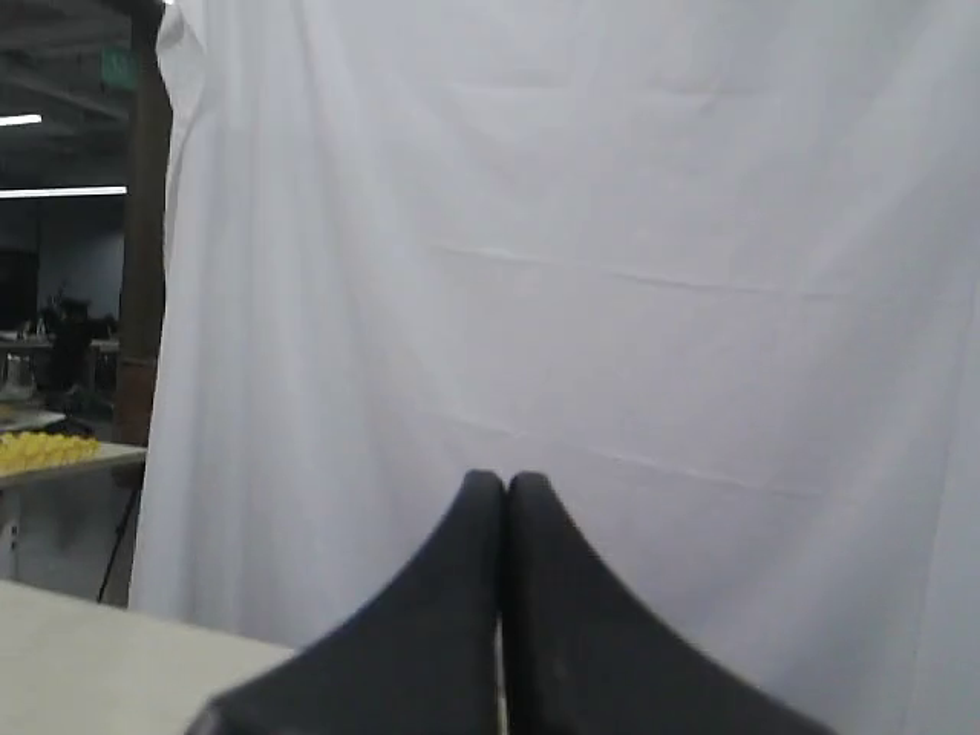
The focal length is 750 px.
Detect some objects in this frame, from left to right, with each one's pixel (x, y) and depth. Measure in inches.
- yellow object: [26, 450], 72.8 in
- black office chair: [71, 345], 203.3 in
- white curtain: [708, 270], 40.3 in

